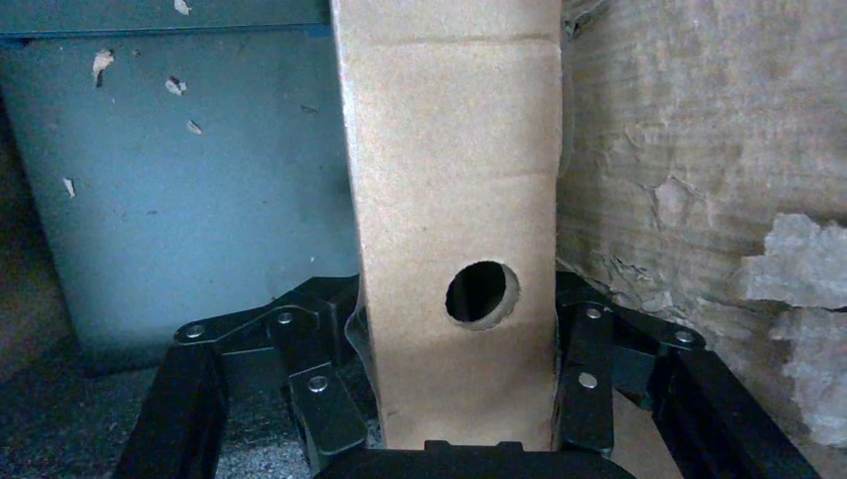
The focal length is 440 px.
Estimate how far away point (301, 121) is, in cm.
24.7
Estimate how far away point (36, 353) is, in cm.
24.9
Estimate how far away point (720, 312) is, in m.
0.114
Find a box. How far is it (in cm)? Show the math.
Pixel: (454, 201)
Opposite edges: (358, 225), (555, 225)
Apparent size = 555 − 358 = 197 px
Actual size ≈ 5.1 cm
Distance from the camera = focal length × actual size ÷ apparent size = 440 × 5.1 ÷ 197 = 11.4 cm
